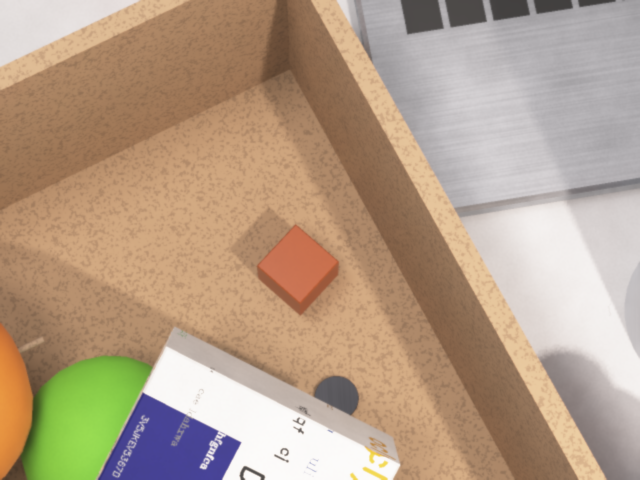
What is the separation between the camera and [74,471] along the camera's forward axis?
0.59 m

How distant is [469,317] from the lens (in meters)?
0.59

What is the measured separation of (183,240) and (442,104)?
0.12 meters

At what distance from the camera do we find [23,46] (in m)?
0.71

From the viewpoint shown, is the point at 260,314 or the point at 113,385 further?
the point at 260,314

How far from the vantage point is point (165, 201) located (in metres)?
0.69

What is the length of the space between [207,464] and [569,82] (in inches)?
9.88

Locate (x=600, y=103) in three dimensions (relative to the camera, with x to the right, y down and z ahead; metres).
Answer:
(0.120, -0.058, 0.691)

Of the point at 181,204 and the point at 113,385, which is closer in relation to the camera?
the point at 113,385

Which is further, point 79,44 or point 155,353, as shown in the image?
point 155,353

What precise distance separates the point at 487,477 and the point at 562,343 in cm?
6.5

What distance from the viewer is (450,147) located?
0.69 meters

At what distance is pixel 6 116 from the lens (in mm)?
600

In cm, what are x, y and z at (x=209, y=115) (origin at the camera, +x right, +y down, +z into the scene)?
(-4.8, -5.4, 69.8)

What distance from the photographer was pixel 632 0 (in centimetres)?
70.3

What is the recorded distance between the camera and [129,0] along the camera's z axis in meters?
0.71

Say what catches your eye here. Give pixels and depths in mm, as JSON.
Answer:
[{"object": "cube", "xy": [298, 269], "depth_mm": 657}]

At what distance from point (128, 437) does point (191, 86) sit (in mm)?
177
